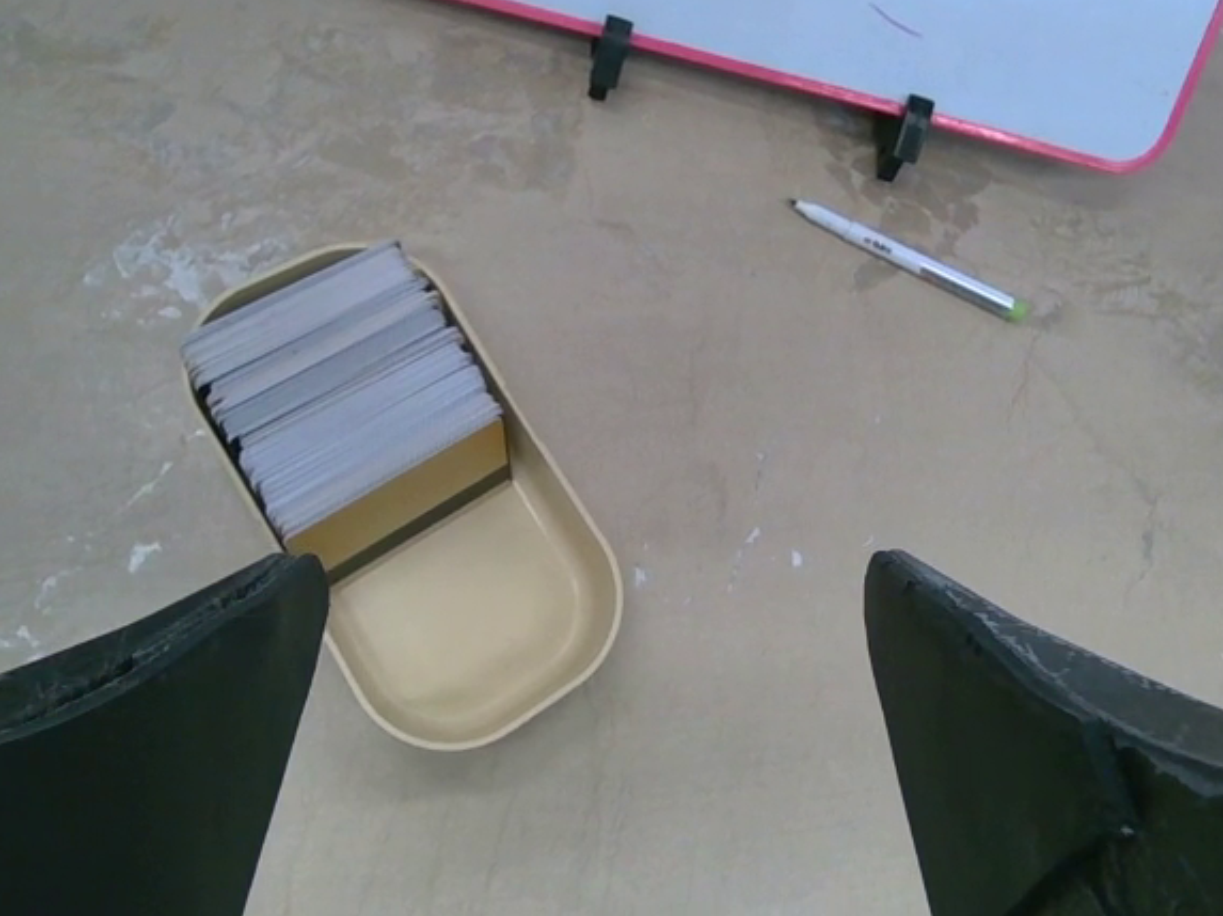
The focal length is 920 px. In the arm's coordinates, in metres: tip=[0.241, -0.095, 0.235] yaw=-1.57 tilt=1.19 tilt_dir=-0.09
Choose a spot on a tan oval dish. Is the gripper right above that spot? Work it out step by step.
Tan oval dish: at (477, 618)
Spot straight below the gripper: (486, 676)
Error right in the picture ≈ -0.005 m
Error up in the picture ≈ 0.022 m
Picture right, in the arm's axes = (cos(yaw), sin(yaw)) = (cos(-1.57), sin(-1.57)) = (0.001, -1.000)
Picture up, in the arm's axes = (-sin(yaw), cos(yaw)) = (1.000, 0.001)
Move = error right * picture right + error up * picture up = -0.005 * (0.001, -1.000) + 0.022 * (1.000, 0.001) = (0.022, 0.005) m
New position = tip + move = (0.241, -0.095) + (0.022, 0.005) = (0.263, -0.090) m
Length of the move = sqrt(0.022^2 + 0.005^2) = 0.023 m
Lined up (within 0.02 m)? 0.023 >= 0.02, so no
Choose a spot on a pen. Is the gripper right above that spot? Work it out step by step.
Pen: at (1012, 308)
Spot straight below the gripper: (486, 676)
Error right in the picture ≈ 0.250 m
Error up in the picture ≈ 0.183 m
Picture right, in the arm's axes = (cos(yaw), sin(yaw)) = (cos(-1.57), sin(-1.57)) = (0.001, -1.000)
Picture up, in the arm's axes = (-sin(yaw), cos(yaw)) = (1.000, 0.001)
Move = error right * picture right + error up * picture up = 0.250 * (0.001, -1.000) + 0.183 * (1.000, 0.001) = (0.183, -0.250) m
New position = tip + move = (0.241, -0.095) + (0.183, -0.250) = (0.424, -0.345) m
Length of the move = sqrt(0.183^2 + (-0.250)^2) = 0.310 m
Lined up (within 0.02 m)? 0.310 >= 0.02, so no
